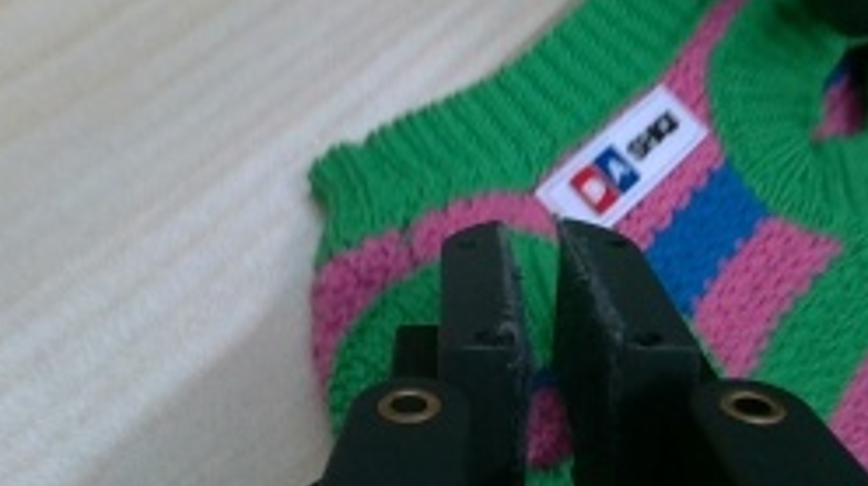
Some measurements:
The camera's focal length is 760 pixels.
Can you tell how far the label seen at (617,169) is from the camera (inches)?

about 5.6 in

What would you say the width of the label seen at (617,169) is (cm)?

about 1.4 cm

